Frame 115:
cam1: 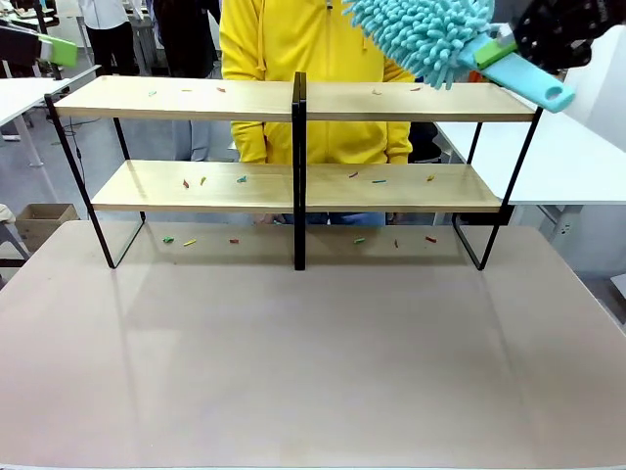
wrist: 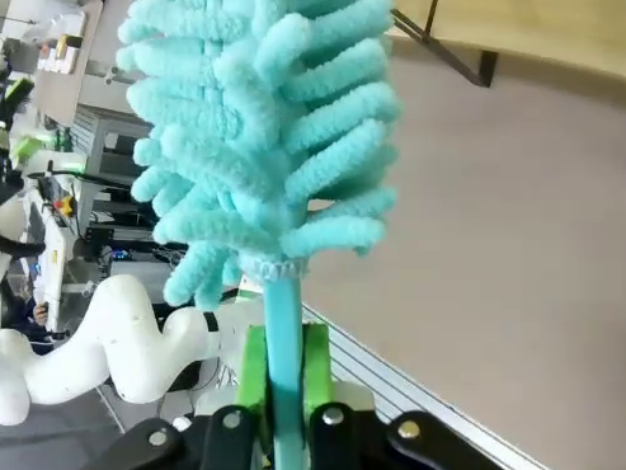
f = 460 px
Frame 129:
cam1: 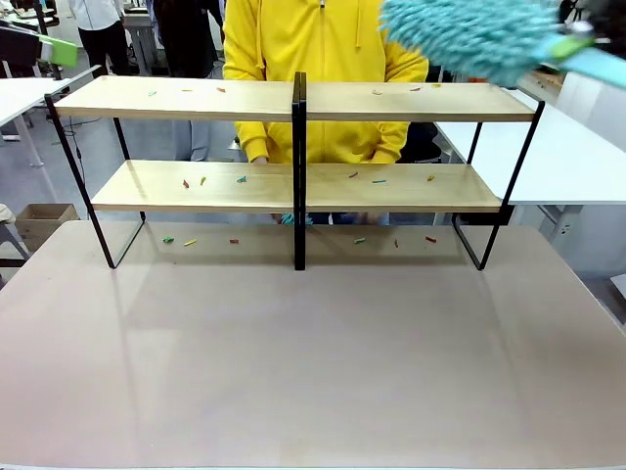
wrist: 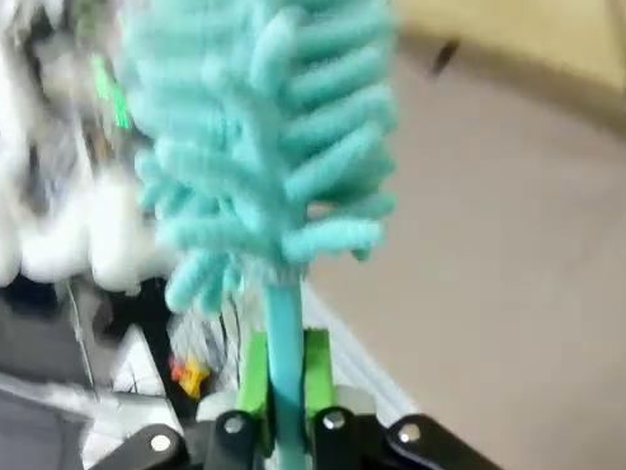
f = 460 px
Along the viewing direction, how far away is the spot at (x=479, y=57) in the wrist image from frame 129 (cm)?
67.4 cm or so.

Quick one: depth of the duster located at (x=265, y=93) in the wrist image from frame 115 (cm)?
The depth is 9.6 cm.

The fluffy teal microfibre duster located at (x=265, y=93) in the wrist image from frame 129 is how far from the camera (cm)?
About 9.6 cm.

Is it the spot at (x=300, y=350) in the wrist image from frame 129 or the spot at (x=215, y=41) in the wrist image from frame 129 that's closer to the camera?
The spot at (x=215, y=41) in the wrist image from frame 129 is in front.

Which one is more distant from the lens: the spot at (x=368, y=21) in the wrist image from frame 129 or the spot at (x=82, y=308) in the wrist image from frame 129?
The spot at (x=82, y=308) in the wrist image from frame 129, I'd say.

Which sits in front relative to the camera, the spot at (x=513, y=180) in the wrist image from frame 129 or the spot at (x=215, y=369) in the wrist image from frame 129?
The spot at (x=513, y=180) in the wrist image from frame 129 is in front.

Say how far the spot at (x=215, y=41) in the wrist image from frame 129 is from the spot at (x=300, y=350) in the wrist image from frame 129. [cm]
It's about 8.1 cm.

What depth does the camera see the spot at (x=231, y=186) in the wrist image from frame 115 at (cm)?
It's about 10.3 cm away.

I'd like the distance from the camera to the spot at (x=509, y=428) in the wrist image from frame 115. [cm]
52.7 cm from the camera.

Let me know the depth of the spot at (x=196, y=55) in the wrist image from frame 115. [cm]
The depth is 10.1 cm.

